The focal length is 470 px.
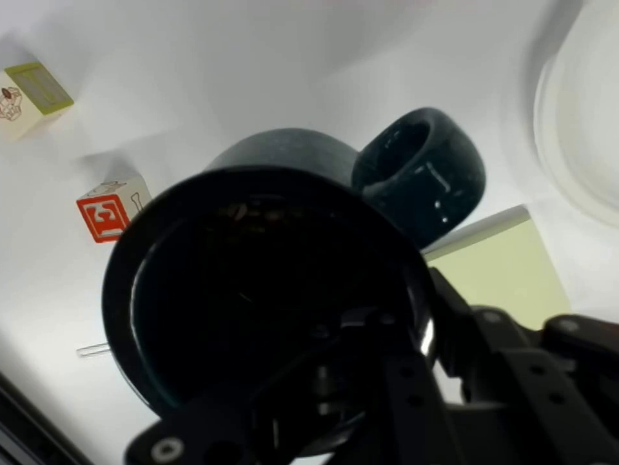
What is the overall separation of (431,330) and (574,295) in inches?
7.95

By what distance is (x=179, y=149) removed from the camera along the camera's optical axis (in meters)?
0.292

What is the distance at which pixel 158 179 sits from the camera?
11.98 inches

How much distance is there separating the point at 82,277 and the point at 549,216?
0.321 m

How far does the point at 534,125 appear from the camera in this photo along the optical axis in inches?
9.40

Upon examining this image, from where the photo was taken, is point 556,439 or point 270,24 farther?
point 270,24

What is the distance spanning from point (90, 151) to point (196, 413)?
0.255 m

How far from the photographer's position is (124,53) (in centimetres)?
27.0

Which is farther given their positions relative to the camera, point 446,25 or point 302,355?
point 446,25

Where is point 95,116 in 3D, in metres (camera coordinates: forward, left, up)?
(0.291, 0.129, 0.070)

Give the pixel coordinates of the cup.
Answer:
[270,258]

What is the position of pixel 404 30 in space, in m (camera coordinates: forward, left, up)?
(0.238, -0.048, 0.102)

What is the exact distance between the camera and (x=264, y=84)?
0.864ft

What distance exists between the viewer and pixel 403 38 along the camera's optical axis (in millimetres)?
240

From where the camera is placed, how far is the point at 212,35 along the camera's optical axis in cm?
25.6

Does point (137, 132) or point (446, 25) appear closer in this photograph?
point (446, 25)

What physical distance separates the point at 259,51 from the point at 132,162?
110 millimetres

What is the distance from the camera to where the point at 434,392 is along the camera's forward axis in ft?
0.297
